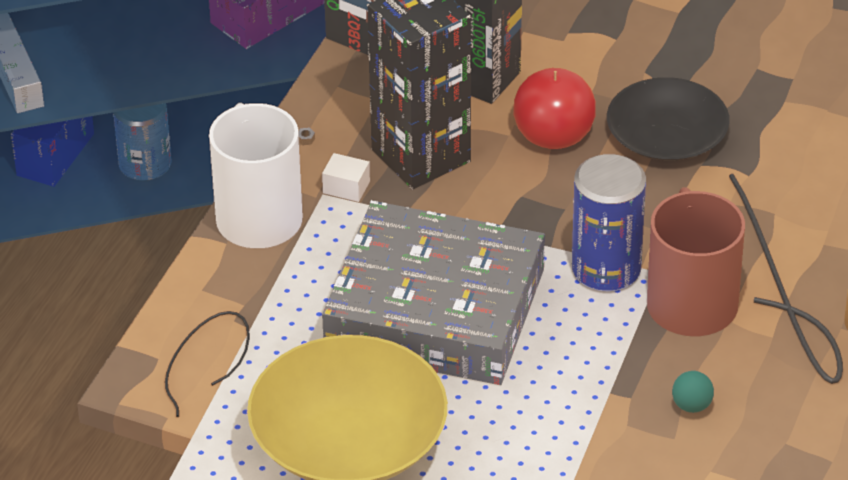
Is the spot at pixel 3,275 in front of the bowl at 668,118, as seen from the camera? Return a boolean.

false

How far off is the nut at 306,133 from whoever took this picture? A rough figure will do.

~3.1 m

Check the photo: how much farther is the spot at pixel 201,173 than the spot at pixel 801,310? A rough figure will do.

~1.5 m

